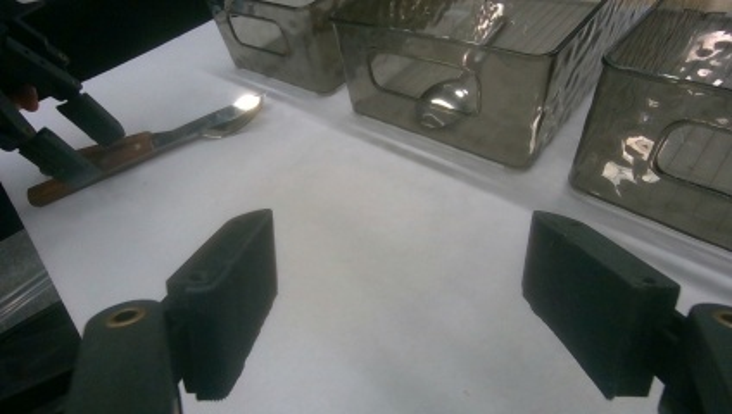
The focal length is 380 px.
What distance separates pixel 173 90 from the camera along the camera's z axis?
39.4 cm

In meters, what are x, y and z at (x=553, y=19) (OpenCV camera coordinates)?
(0.180, -0.179, 0.356)

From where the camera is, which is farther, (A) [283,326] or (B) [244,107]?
(B) [244,107]

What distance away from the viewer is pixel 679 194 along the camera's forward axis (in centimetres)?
17.3

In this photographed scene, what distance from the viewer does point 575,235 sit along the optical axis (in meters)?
0.084

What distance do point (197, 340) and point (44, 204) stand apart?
0.321m

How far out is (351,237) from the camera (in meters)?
0.223

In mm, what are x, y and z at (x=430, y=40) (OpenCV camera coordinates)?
(37, -94, 210)

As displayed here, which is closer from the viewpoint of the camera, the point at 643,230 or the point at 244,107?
the point at 643,230

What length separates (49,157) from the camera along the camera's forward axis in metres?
0.248

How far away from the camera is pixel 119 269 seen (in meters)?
0.237

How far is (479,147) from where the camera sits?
0.793 ft

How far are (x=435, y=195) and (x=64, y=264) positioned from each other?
249 mm

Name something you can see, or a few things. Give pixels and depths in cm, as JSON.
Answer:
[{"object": "utensils", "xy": [173, 133], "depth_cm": 31.9}]

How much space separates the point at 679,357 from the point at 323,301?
0.157 meters

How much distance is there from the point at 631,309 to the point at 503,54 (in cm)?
15.5

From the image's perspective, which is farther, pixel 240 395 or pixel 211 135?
pixel 211 135

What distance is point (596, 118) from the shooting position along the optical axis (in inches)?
7.11
